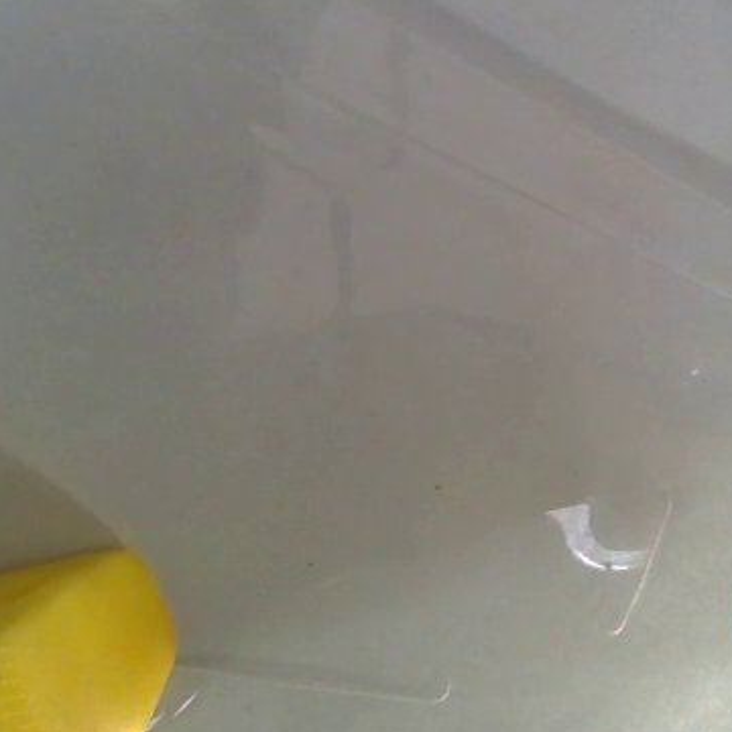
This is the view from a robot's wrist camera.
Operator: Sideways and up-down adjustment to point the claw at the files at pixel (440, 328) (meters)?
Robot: Right: 0.001 m, up: 0.027 m.
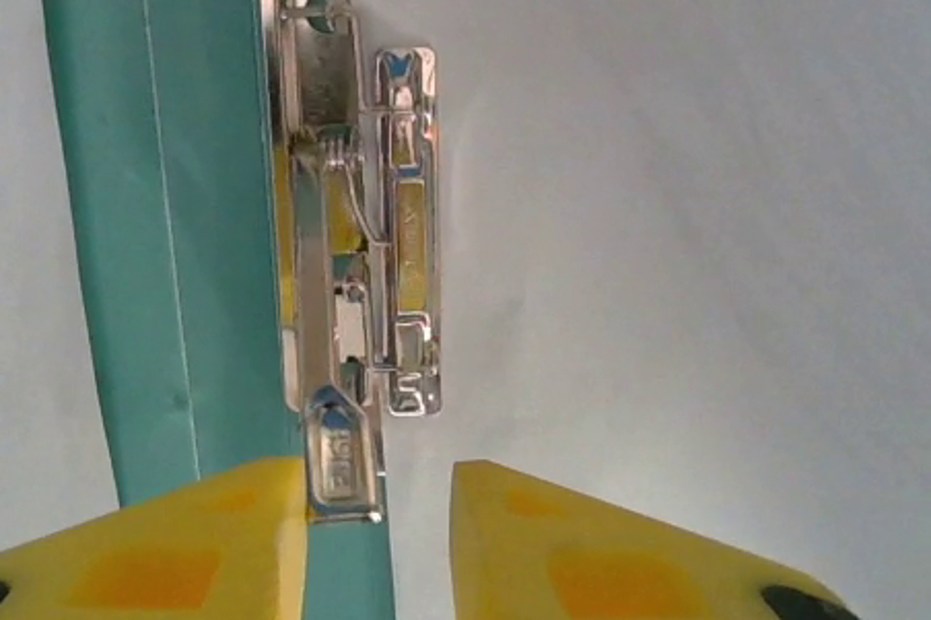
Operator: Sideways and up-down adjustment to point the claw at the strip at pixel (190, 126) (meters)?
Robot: Left: 0.036 m, up: 0.018 m.
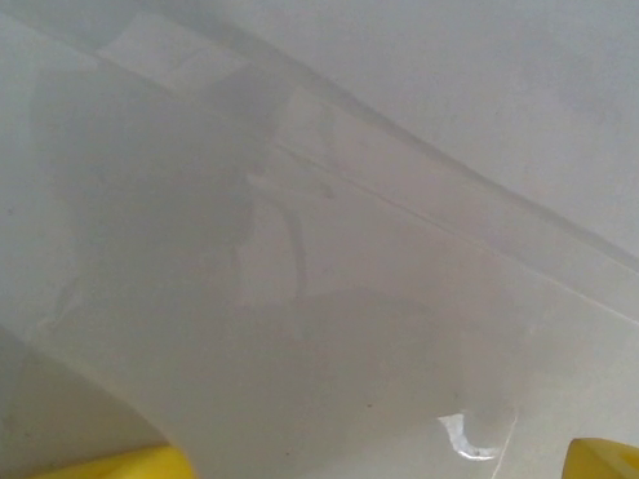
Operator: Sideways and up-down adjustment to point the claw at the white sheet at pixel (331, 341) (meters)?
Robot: Left: 0.006 m, up: 0.023 m.
